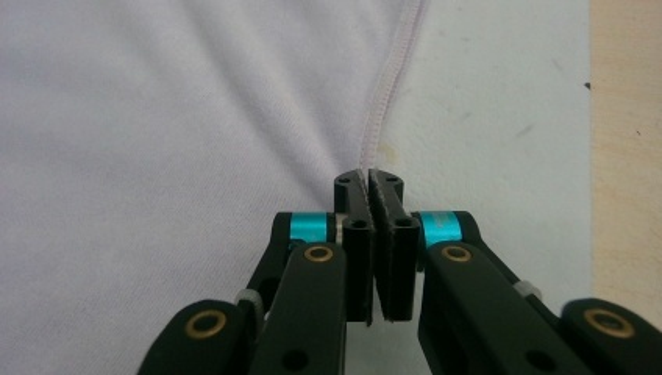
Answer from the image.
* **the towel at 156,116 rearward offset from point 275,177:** 2.1 centimetres.
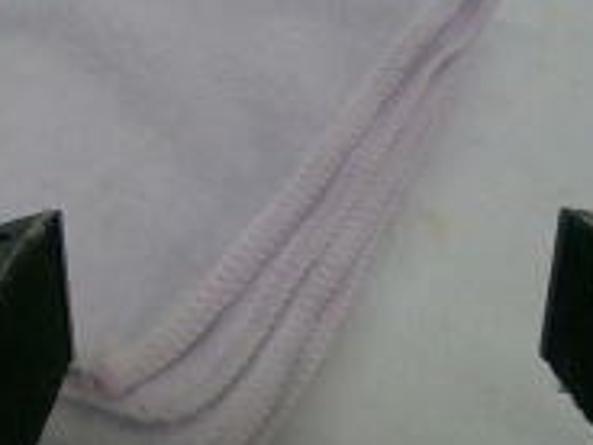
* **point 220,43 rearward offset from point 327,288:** 3.7 centimetres.
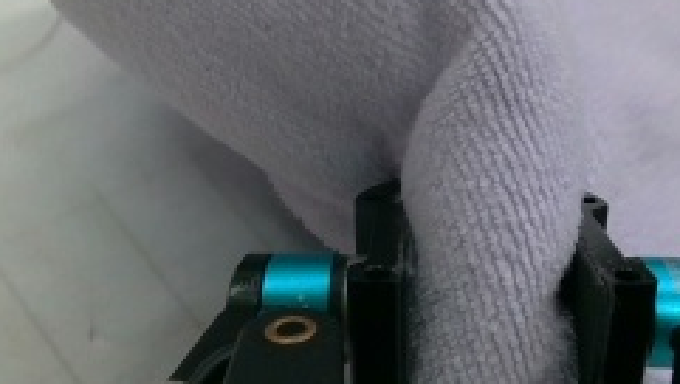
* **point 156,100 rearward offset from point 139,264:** 2.1 centimetres.
